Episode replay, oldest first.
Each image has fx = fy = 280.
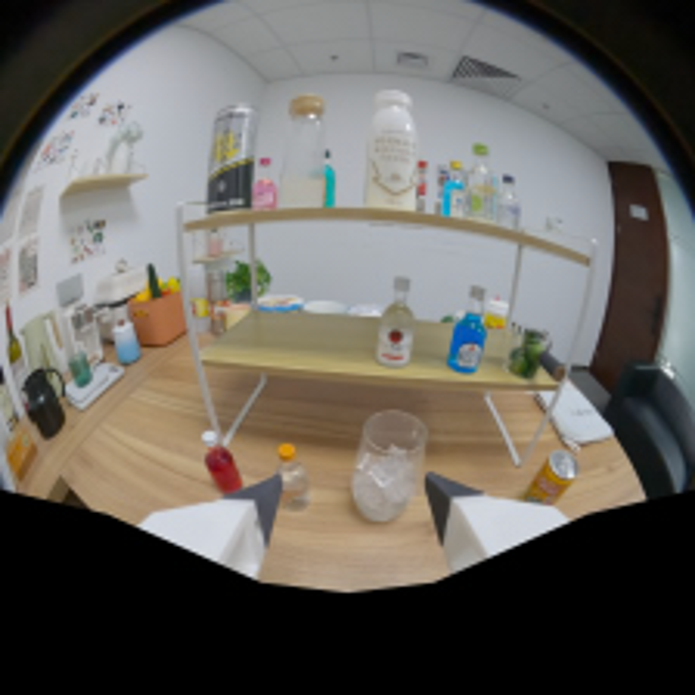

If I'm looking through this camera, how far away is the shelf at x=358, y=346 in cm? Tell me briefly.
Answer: Around 35 cm.
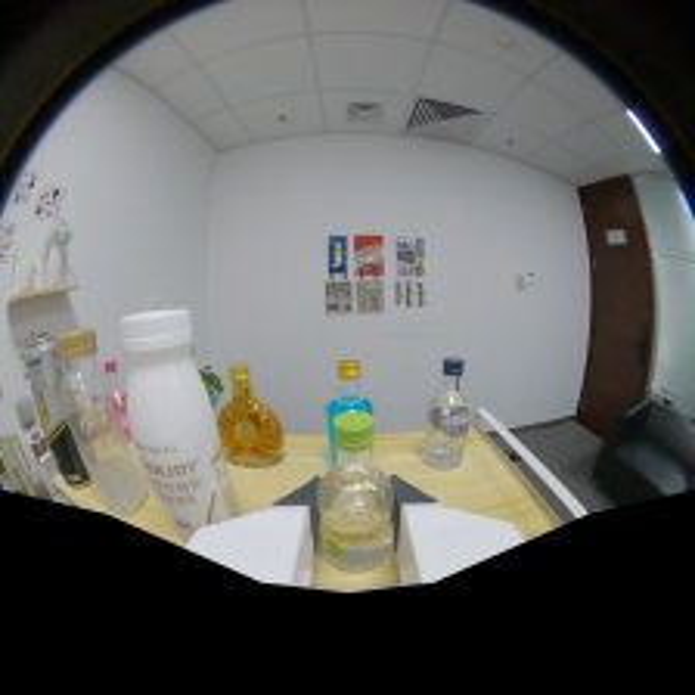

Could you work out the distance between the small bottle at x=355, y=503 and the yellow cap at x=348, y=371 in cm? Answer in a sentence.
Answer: It comes to 11 cm.
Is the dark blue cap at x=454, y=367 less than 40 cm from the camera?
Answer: yes
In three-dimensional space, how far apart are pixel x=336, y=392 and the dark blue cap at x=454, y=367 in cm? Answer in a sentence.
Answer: It comes to 181 cm.
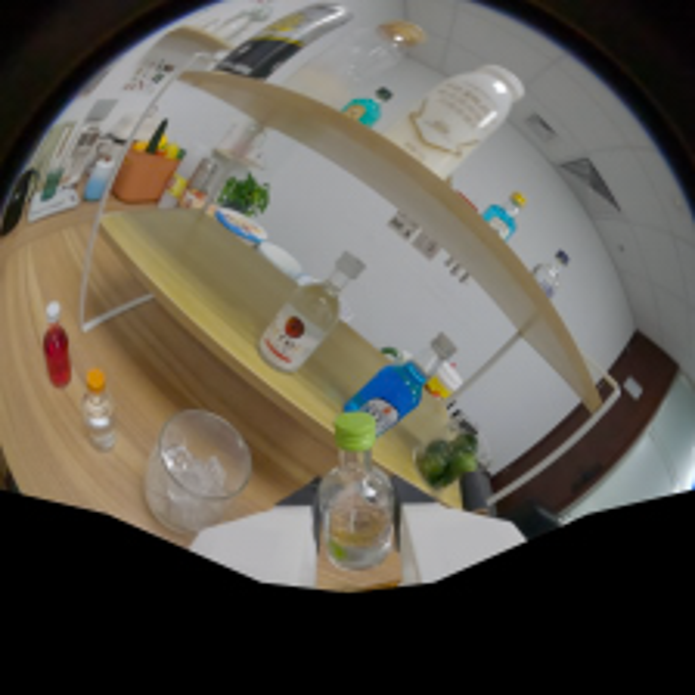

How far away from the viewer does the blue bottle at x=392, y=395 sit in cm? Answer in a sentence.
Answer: It's roughly 19 cm from the lens.
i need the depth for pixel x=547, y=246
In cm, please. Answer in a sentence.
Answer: I'd estimate 157 cm.
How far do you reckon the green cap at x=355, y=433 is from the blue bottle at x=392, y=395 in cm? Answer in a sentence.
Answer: They're about 10 cm apart.
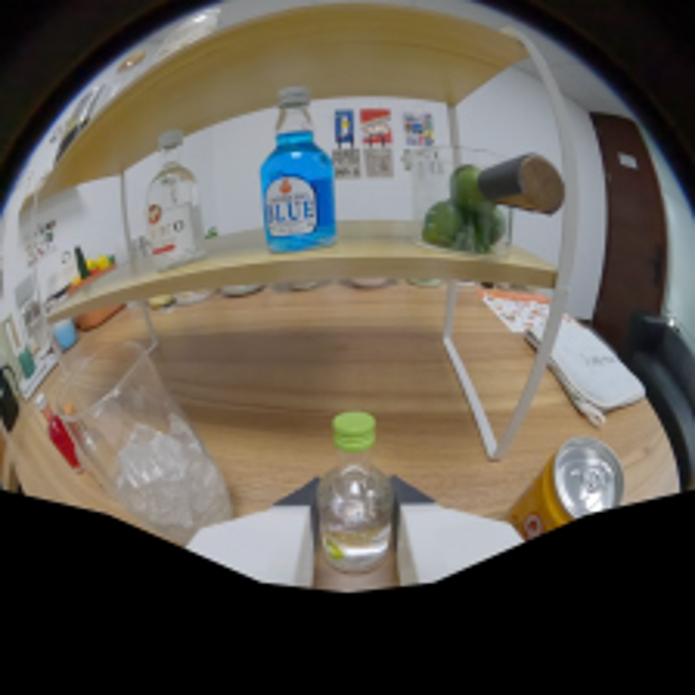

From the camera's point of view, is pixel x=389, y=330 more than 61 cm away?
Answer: no
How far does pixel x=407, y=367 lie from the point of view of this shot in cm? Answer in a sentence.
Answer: Its depth is about 31 cm.
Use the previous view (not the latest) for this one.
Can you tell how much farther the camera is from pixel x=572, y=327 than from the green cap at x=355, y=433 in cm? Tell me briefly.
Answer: Roughly 167 cm.
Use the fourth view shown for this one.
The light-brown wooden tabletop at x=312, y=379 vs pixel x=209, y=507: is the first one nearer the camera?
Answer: no
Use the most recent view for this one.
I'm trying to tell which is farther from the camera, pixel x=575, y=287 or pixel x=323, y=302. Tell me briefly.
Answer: Pixel x=575, y=287, I'd say.
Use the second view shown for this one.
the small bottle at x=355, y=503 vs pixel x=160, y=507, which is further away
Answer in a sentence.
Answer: Pixel x=160, y=507 is further.
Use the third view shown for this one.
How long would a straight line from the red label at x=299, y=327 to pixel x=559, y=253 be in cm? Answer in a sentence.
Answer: The distance is about 30 cm.
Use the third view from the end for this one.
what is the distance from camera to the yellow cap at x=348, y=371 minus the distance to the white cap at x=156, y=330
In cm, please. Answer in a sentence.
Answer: The yellow cap at x=348, y=371 is 11 cm farther back.
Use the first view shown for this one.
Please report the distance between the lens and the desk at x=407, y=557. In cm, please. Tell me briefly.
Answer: Somewhere near 23 cm.
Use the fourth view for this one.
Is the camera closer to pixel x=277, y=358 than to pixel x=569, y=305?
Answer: yes
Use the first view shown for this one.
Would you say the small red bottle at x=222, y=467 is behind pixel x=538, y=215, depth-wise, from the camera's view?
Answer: no
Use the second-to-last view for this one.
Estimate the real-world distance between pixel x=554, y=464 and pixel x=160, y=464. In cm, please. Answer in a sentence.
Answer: I'd say 297 cm.
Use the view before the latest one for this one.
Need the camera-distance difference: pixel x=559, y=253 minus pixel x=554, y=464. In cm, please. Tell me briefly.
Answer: Approximately -166 cm.
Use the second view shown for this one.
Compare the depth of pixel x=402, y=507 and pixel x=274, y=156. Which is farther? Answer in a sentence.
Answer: The more distant is pixel x=274, y=156.
